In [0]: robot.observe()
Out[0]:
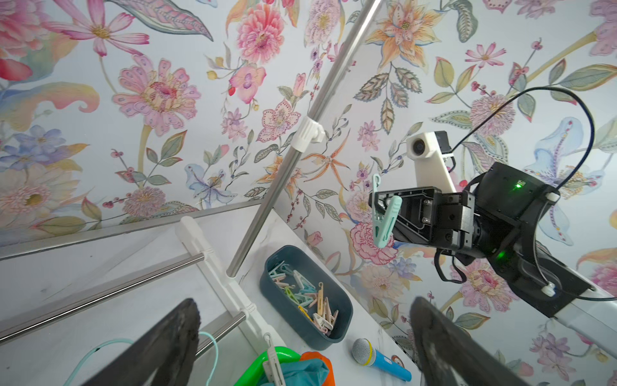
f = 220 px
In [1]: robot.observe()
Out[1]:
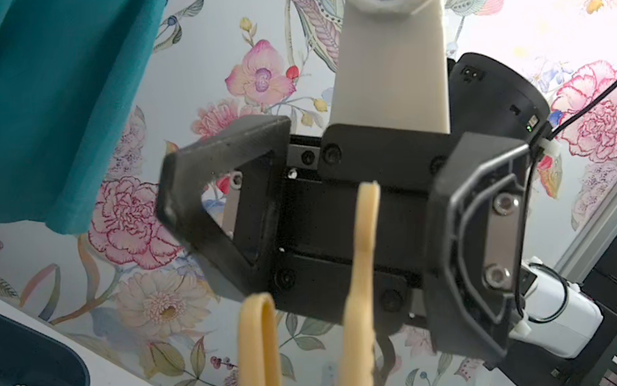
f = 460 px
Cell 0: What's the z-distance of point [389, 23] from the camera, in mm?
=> 663
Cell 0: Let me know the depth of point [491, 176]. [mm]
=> 279
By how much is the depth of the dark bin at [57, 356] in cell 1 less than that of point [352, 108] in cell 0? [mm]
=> 231
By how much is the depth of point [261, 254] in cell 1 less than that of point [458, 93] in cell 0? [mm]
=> 421
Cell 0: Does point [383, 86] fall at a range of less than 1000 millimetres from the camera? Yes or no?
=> yes
